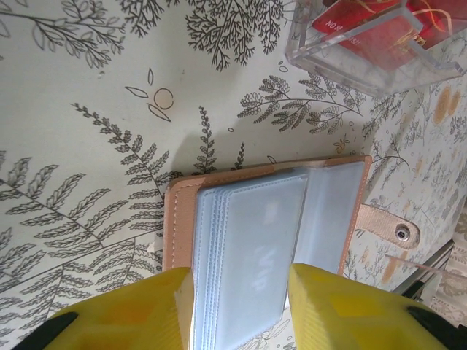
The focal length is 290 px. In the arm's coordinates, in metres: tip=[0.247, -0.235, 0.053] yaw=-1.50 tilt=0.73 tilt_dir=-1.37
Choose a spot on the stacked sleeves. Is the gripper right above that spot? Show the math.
Stacked sleeves: at (248, 240)
Going straight down, the gripper lands at: (188, 239)
Error right in the picture ≈ 0.027 m
Error up in the picture ≈ -0.011 m
Picture right, in the arm's axes = (cos(yaw), sin(yaw)) = (cos(-1.50), sin(-1.50)) = (0.071, -0.997)
Picture up, in the arm's axes = (-sin(yaw), cos(yaw)) = (0.997, 0.071)
Move = error right * picture right + error up * picture up = 0.027 * (0.071, -0.997) + (-0.011) * (0.997, 0.071) = (-0.009, -0.028) m
Target = tip + move = (0.247, -0.235) + (-0.009, -0.028) = (0.238, -0.263) m
Length of the move = sqrt((-0.009)^2 + (-0.028)^2) = 0.029 m
Lined up (within 0.02 m)? 0.029 >= 0.02, so no
